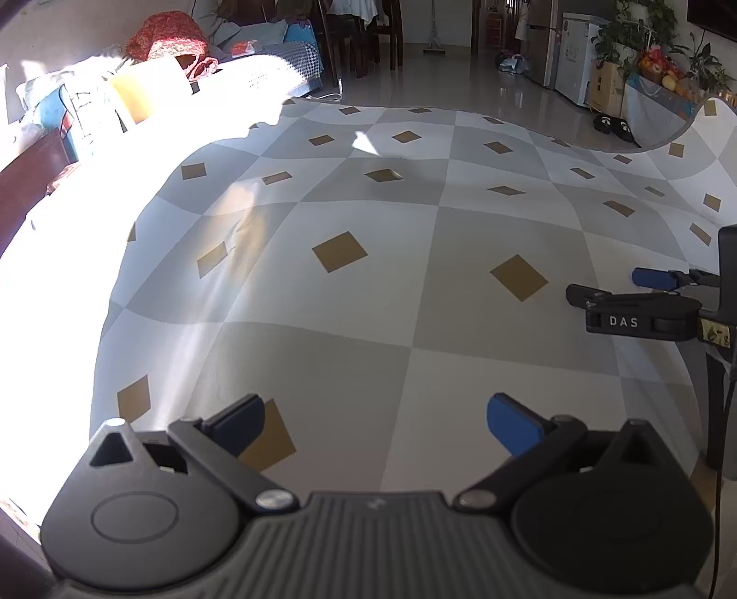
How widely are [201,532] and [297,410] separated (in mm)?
176

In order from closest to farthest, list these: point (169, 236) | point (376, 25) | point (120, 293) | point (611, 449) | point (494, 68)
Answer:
point (611, 449)
point (120, 293)
point (169, 236)
point (376, 25)
point (494, 68)

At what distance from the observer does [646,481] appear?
52 millimetres

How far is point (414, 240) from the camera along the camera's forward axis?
0.330 meters

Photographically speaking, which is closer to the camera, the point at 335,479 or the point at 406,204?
the point at 335,479

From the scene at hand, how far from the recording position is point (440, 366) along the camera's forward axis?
0.238 meters

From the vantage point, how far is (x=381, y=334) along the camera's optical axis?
259 mm

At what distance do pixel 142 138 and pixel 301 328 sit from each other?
577mm

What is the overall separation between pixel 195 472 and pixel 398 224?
314 mm

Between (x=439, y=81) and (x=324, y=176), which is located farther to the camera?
(x=439, y=81)

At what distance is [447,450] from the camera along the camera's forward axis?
0.642 ft

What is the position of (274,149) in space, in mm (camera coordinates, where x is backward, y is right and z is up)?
(-572, -192, 316)

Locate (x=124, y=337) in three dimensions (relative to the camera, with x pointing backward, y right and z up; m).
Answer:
(-0.302, -0.275, -0.021)

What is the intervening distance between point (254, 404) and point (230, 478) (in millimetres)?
62

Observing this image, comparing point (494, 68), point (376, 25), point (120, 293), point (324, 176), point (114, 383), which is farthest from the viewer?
point (494, 68)

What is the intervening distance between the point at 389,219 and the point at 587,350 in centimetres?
23.4

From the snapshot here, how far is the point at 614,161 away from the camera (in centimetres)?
60.0

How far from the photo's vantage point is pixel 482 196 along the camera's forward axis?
39.6 cm

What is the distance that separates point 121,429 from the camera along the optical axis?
0.076 m

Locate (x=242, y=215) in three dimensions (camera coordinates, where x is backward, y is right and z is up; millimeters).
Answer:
(-417, -178, 136)

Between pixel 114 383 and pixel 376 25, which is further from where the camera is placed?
pixel 376 25

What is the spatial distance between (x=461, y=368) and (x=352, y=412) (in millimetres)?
82

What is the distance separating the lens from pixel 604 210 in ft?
1.207
